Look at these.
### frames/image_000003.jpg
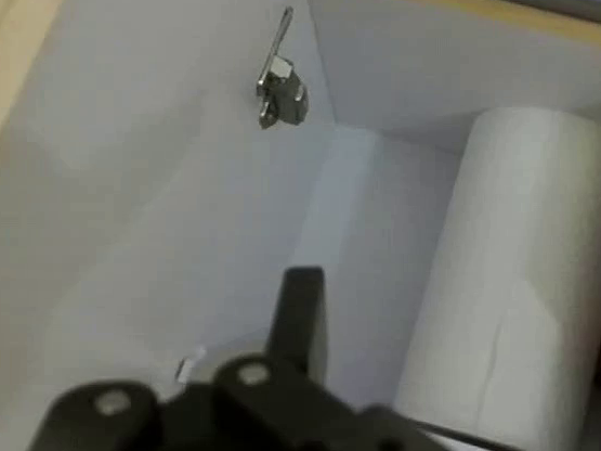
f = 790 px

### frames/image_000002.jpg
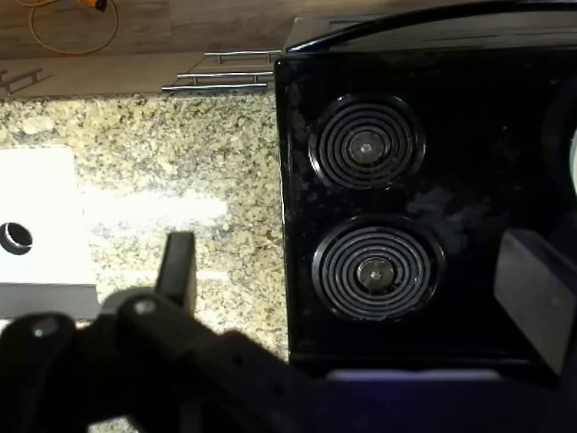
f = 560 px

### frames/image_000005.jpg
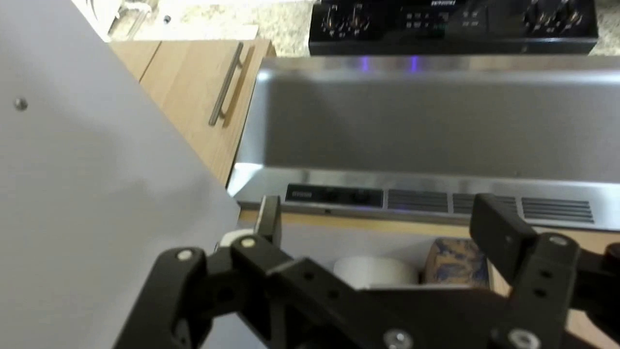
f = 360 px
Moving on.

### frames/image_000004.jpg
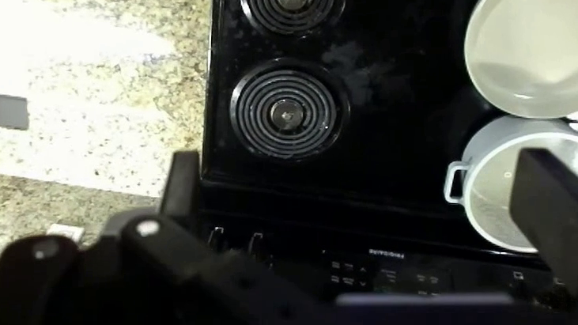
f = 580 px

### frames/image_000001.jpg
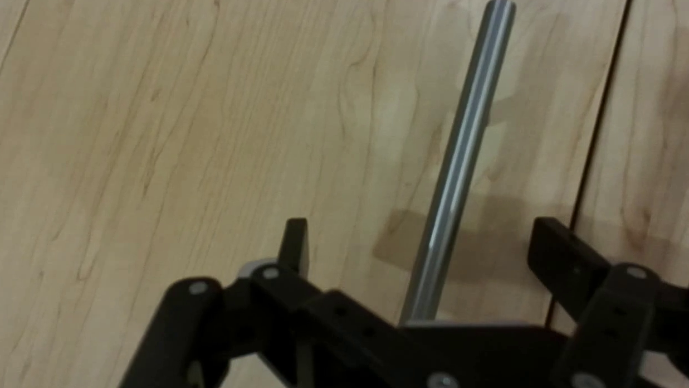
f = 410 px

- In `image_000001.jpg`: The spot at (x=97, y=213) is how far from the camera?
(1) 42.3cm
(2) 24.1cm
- 2
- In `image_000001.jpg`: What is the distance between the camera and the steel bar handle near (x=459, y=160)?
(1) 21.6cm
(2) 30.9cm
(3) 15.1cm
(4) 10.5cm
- 3
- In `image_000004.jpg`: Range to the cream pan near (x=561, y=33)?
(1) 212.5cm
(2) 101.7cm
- 2
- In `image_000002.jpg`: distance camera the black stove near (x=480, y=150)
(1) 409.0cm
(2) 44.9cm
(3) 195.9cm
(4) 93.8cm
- 4
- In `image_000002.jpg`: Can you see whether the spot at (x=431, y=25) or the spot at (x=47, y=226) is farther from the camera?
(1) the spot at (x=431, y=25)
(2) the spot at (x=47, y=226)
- 2
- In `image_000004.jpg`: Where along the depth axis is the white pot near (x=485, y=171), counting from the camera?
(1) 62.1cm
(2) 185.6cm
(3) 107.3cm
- 3
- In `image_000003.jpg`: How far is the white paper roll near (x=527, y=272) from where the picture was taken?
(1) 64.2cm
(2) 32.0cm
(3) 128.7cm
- 1
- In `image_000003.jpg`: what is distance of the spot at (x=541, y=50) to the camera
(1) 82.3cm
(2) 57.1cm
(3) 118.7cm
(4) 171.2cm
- 2
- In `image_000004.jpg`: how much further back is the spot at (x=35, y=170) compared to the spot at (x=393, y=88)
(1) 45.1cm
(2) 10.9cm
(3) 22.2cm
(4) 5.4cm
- 3
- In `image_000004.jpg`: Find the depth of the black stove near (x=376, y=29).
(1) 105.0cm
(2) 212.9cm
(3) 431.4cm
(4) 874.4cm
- 1
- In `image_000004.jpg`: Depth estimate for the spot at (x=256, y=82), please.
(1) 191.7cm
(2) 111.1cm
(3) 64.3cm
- 2
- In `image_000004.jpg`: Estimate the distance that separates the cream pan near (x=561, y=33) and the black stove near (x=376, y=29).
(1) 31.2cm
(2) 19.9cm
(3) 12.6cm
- 1
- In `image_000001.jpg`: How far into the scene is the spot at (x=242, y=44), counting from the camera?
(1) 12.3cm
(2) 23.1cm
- 2
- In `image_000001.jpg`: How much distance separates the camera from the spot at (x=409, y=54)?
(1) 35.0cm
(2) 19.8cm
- 2
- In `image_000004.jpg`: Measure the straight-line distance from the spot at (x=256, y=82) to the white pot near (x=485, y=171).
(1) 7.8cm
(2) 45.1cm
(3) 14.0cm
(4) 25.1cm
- 2
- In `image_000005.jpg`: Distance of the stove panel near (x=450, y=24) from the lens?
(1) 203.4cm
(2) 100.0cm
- 2
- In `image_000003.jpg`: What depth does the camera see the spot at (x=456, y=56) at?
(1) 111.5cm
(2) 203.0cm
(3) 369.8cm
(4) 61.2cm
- 4
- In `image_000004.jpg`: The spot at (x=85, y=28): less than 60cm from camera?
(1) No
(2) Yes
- 1
